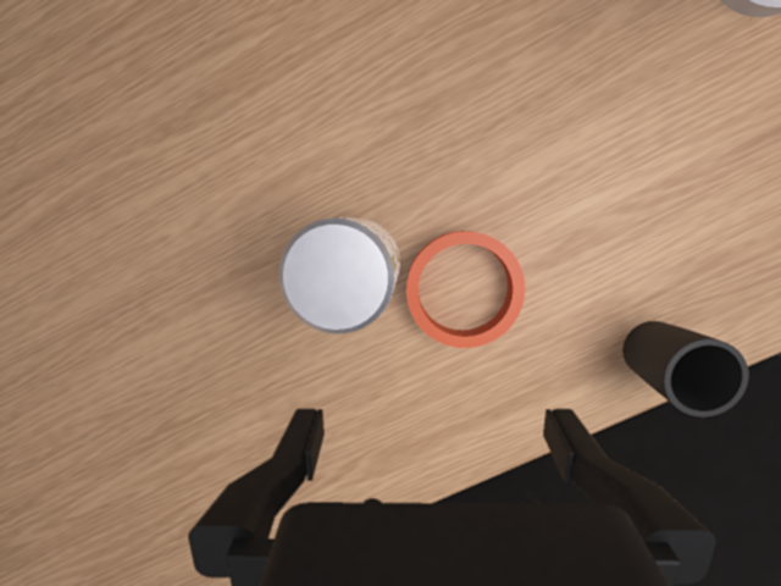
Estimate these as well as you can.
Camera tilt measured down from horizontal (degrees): 80
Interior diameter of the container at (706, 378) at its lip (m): 0.048
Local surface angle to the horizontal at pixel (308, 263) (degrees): 0
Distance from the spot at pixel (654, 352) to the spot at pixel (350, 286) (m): 0.233
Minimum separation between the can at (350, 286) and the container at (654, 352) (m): 0.198
